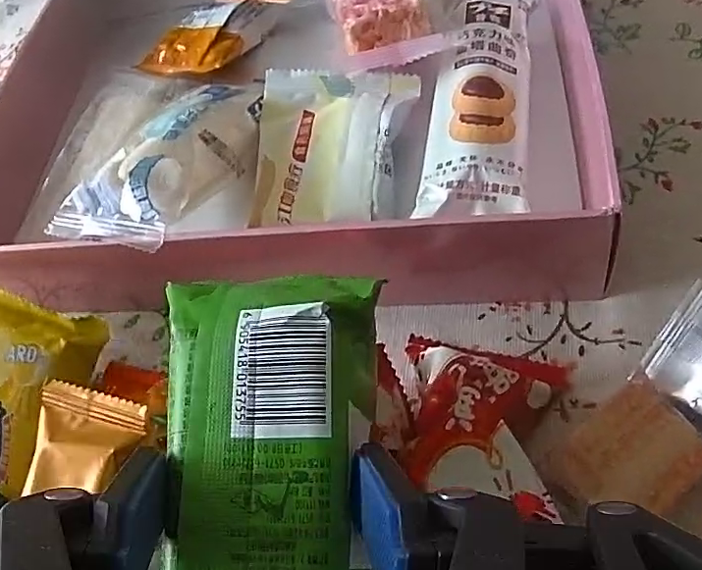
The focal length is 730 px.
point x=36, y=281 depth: 25 cm
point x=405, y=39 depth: 27 cm
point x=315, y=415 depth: 13 cm
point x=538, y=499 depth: 18 cm
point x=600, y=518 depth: 9 cm
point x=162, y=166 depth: 25 cm
